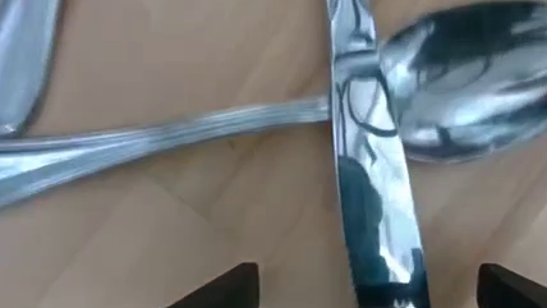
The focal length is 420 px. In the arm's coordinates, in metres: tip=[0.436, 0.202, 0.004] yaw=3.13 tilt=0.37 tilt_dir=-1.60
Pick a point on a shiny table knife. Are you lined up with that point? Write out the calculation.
Shiny table knife: pixel (381, 253)
Where the gripper would land: (367, 284)
Offset right in the picture ≈ 0.003 m
Offset up in the picture ≈ 0.009 m
Picture right, in the arm's axes = (cos(yaw), sin(yaw)) = (cos(3.13), sin(3.13)) = (-1.000, 0.012)
Picture up, in the arm's axes = (-sin(yaw), cos(yaw)) = (-0.012, -1.000)
Move = offset right × picture right + offset up × picture up = 0.003 × (-1.000, 0.012) + 0.009 × (-0.012, -1.000) = (-0.003, -0.009) m
Target = tip + move = (0.436, 0.202) + (-0.003, -0.009) = (0.433, 0.193) m
Length of the move = √((-0.003)² + (-0.009)²) = 0.009 m
Lined up (within 0.02 m)? 0.009 < 0.02, so yes
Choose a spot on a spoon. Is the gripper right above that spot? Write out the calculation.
Spoon: pixel (481, 74)
Where the gripper would land: (367, 284)
Offset right in the picture ≈ 0.025 m
Offset up in the picture ≈ 0.051 m
Picture right, in the arm's axes = (cos(yaw), sin(yaw)) = (cos(3.13), sin(3.13)) = (-1.000, 0.012)
Picture up, in the arm's axes = (-sin(yaw), cos(yaw)) = (-0.012, -1.000)
Move = offset right × picture right + offset up × picture up = 0.025 × (-1.000, 0.012) + 0.051 × (-0.012, -1.000) = (-0.026, -0.051) m
Target = tip + move = (0.436, 0.202) + (-0.026, -0.051) = (0.410, 0.151) m
Length of the move = √((-0.026)² + (-0.051)²) = 0.057 m
Lined up (within 0.02 m)? 0.057 ≥ 0.02, so no
